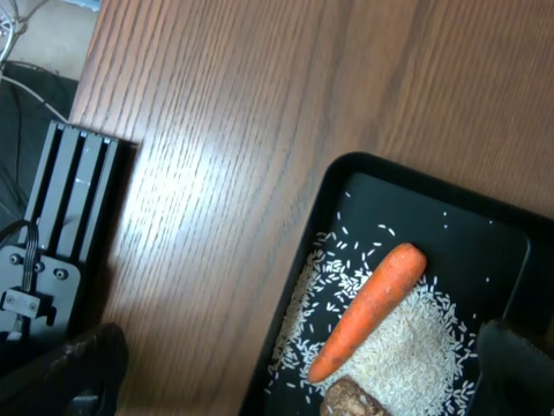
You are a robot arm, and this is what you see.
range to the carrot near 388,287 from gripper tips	0.198 meters
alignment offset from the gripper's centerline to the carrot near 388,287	right by 0.064 meters, down by 0.104 meters
